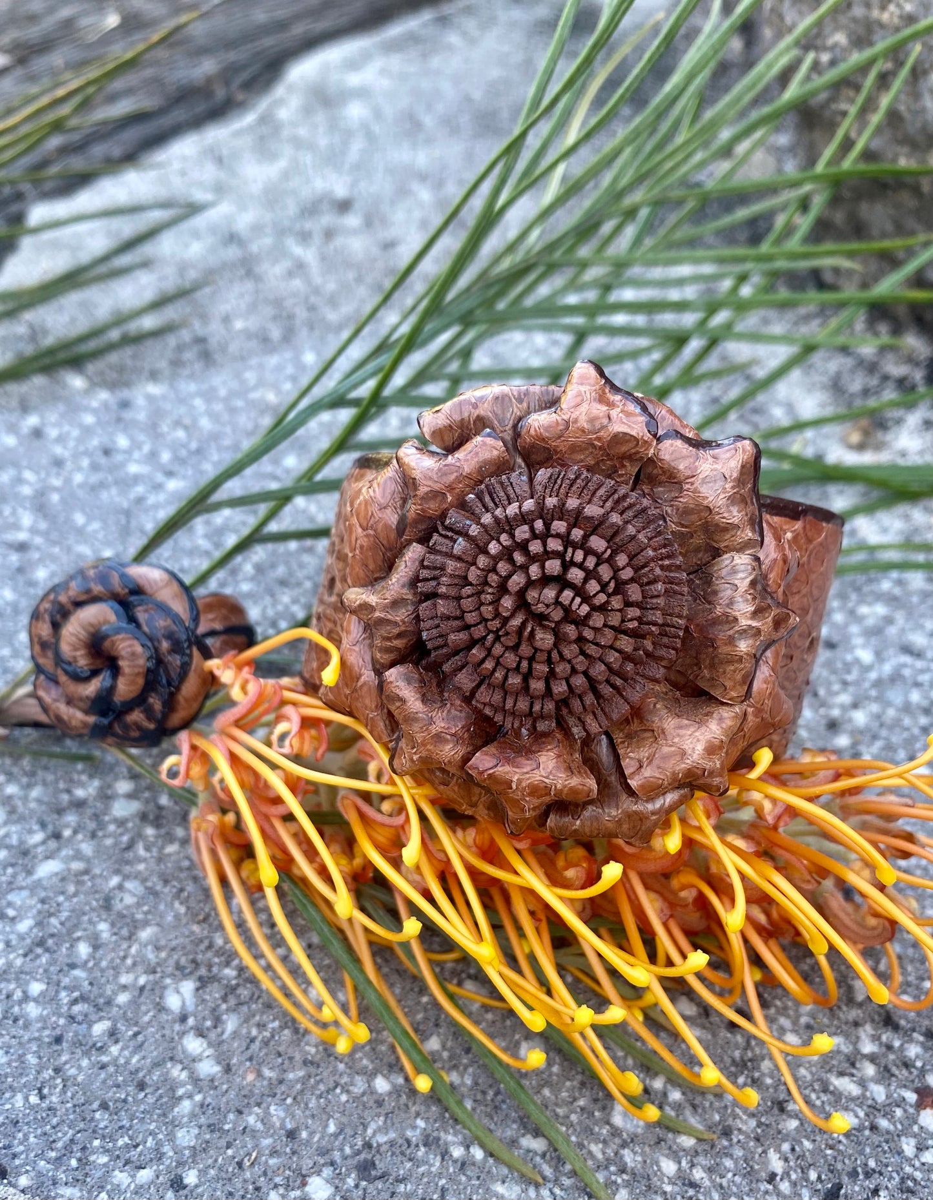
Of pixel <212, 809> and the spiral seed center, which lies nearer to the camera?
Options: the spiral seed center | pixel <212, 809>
the spiral seed center
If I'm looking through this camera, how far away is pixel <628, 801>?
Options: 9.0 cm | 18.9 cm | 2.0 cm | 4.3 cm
18.9 cm
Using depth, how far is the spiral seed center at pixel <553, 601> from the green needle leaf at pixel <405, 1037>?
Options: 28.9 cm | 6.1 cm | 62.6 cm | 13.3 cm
6.1 cm
